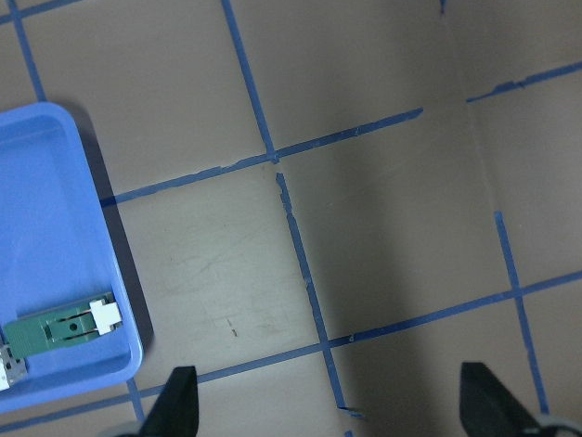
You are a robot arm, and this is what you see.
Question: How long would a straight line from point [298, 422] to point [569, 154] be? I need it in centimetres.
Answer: Roughly 46.5 centimetres.

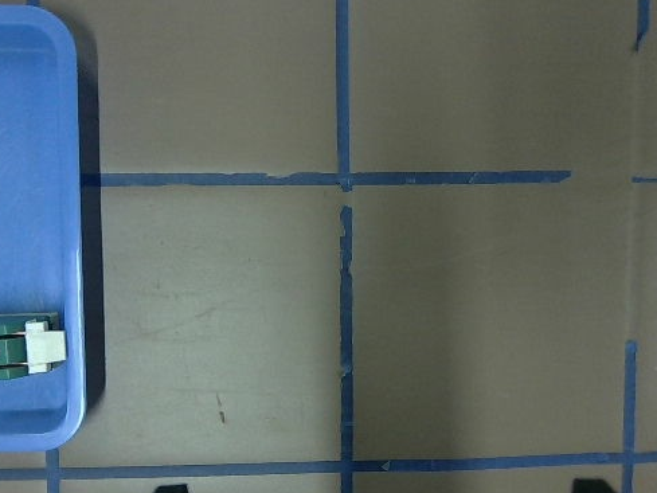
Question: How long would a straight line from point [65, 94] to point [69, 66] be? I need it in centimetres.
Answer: Roughly 2.1 centimetres.

